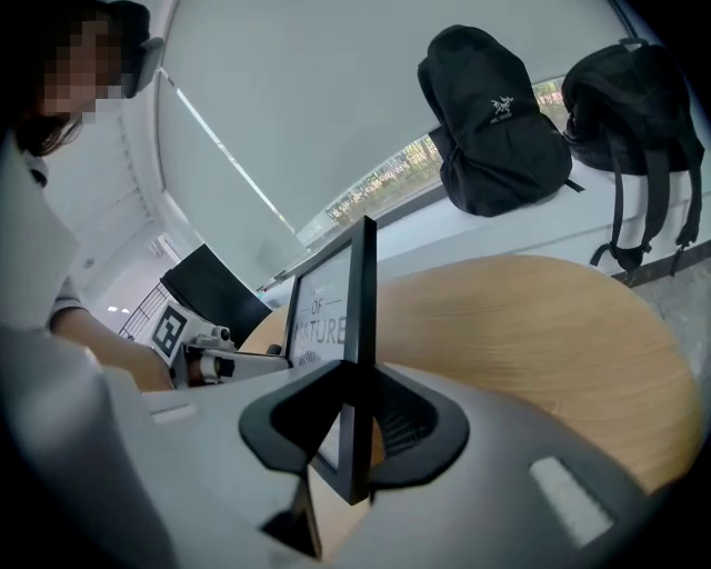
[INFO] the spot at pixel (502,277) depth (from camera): 14.8 cm.
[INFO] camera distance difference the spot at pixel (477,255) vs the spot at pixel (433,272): 15.4 cm.
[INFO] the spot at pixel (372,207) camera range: 77.2 cm.
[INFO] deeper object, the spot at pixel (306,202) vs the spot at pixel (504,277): The spot at pixel (306,202).
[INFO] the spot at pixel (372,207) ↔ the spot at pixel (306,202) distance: 32.6 cm.
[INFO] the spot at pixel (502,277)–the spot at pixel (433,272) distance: 9.5 cm.
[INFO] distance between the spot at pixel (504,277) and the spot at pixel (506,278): 0.2 cm.
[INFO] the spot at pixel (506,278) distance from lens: 14.4 cm.
